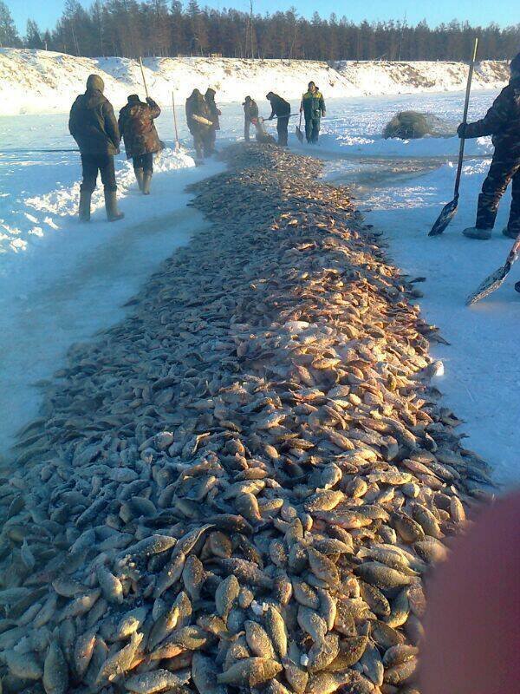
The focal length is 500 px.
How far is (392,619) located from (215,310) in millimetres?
3344

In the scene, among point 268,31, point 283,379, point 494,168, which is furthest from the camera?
point 268,31

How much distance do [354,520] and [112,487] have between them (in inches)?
49.7

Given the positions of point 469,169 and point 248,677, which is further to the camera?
point 469,169

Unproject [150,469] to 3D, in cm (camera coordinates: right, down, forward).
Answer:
(-60, 67, 270)

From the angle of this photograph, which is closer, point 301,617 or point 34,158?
point 301,617

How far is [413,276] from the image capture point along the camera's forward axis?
592cm

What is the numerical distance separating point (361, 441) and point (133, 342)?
264 cm

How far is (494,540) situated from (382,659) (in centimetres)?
94

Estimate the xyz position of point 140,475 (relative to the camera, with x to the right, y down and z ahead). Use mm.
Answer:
(-644, 696, 2684)

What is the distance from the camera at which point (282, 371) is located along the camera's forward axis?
345 centimetres

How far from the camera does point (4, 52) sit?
128ft

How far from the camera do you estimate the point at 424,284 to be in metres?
5.69

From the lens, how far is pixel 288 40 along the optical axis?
2591 inches

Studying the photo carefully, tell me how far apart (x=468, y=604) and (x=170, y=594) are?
4.19 feet

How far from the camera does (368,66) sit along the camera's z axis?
187 ft

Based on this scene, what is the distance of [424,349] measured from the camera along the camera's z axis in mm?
4328

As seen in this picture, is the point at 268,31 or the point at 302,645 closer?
the point at 302,645

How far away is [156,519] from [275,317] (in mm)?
2386

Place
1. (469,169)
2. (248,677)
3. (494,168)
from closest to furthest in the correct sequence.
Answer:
(248,677) → (494,168) → (469,169)

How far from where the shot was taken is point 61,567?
221 centimetres

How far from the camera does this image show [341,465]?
2615 millimetres

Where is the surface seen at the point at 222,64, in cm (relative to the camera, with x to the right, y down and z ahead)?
(-378, -2831, 4981)
